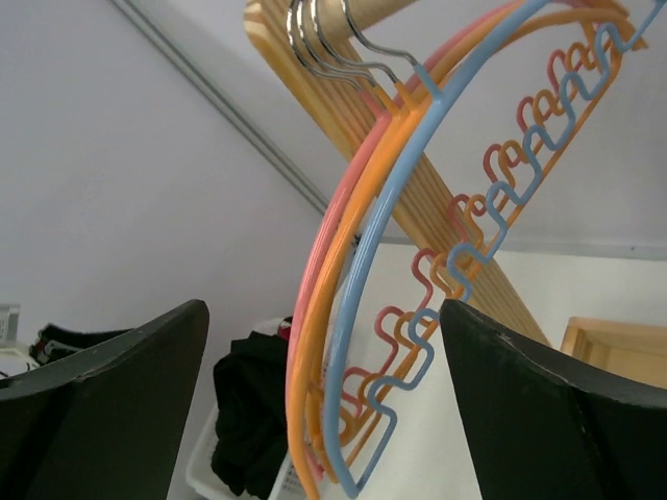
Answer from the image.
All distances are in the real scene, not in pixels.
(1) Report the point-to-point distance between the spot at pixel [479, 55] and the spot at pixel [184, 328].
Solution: Around 191 mm, point to point.
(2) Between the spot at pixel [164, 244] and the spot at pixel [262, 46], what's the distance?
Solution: Somewhere around 664 mm.
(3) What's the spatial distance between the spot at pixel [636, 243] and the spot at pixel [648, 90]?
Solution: Roughly 268 mm in a straight line.
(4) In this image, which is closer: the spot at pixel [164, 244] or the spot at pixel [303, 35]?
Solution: That's the spot at pixel [303, 35].
